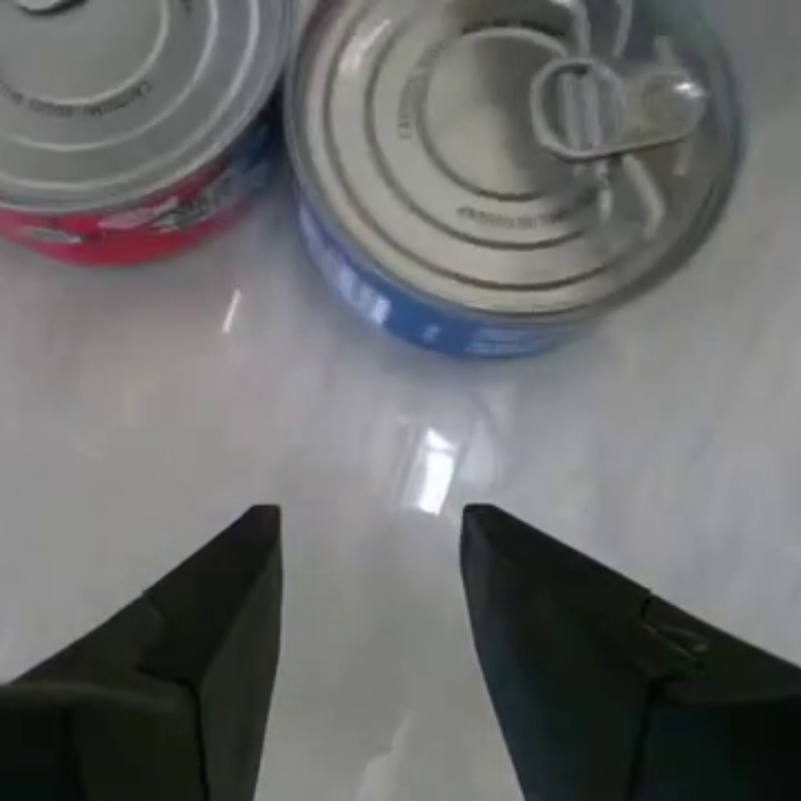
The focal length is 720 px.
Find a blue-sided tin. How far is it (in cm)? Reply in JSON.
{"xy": [515, 165], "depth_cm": 12.9}
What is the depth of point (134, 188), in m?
0.134
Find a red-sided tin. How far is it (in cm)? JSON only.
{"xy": [72, 101], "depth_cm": 13.7}
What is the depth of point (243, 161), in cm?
14.4
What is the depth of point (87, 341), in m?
0.164
